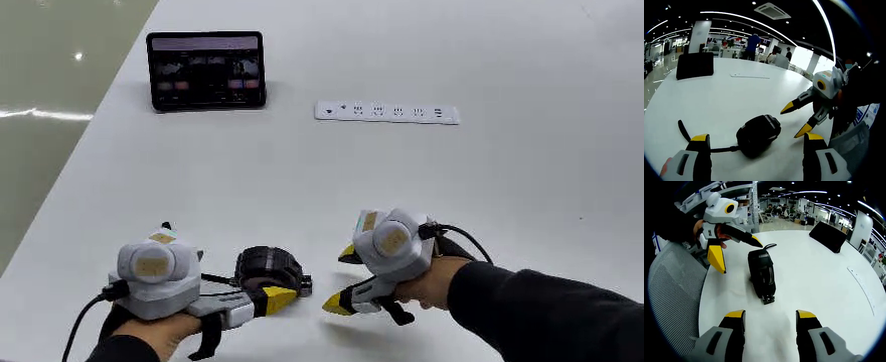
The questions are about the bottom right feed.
real distance the tape measure @ (761, 273) to the spot at (774, 243) (centimetres): 26.6
real distance the spot at (709, 233) to the spot at (835, 255) (centimetres): 49.2
real distance the spot at (712, 303) to the spot at (834, 284) (centimetres): 36.1
real distance the spot at (826, 324) to the spot at (816, 273) (centimetres): 15.8
the spot at (816, 273) z distance from camera (centimetres): 22.0
the tape measure @ (761, 273) distance from lens (centimetres): 14.3
